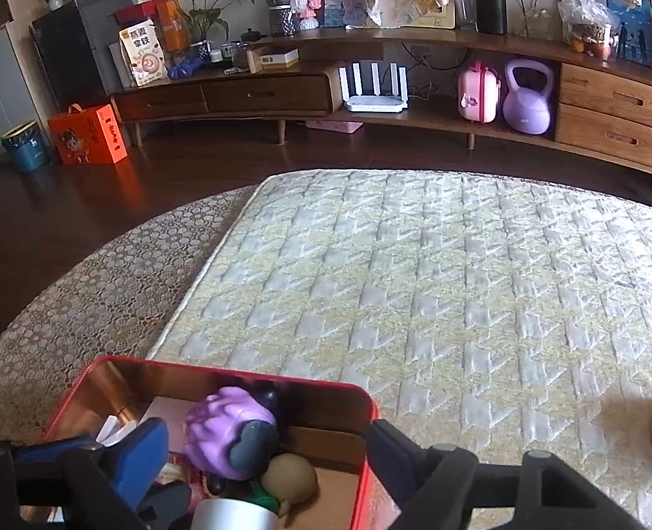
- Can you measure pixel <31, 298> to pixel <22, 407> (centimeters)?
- Roughly 123.1 cm.
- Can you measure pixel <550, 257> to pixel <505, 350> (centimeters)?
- Roughly 13.3 cm.
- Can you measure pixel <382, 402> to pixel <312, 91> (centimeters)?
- Roughly 153.6 cm.
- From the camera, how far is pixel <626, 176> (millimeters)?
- 1338 mm, roughly.
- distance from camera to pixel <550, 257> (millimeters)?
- Around 381 mm.
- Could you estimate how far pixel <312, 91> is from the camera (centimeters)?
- 160.9 cm, roughly.
